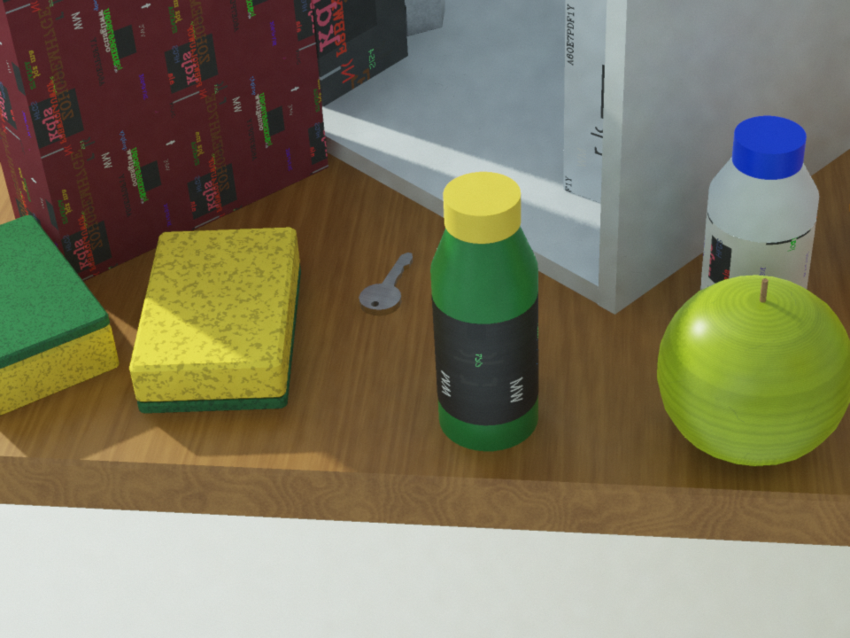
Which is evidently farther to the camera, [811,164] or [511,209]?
[811,164]

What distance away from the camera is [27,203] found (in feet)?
2.471

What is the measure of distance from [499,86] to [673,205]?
0.184 metres

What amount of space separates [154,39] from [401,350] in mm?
184

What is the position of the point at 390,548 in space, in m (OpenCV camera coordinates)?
(-0.038, 0.253, 1.699)

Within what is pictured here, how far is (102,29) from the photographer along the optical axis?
2.279 ft

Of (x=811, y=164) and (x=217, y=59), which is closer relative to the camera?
(x=217, y=59)

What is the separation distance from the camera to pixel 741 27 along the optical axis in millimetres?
686

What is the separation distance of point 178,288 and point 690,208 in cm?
24.1

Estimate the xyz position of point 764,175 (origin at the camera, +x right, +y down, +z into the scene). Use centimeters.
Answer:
(14.3, -6.0, 65.0)

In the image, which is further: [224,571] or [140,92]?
[224,571]

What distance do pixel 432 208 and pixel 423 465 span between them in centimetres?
18.4

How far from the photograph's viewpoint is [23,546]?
172.8cm

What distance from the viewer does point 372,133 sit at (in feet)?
2.725

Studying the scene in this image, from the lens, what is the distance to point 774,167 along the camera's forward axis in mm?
646

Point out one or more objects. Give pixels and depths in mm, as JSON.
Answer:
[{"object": "bottle", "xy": [485, 315], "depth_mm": 605}]

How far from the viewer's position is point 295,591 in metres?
1.658

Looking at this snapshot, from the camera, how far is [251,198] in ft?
2.626
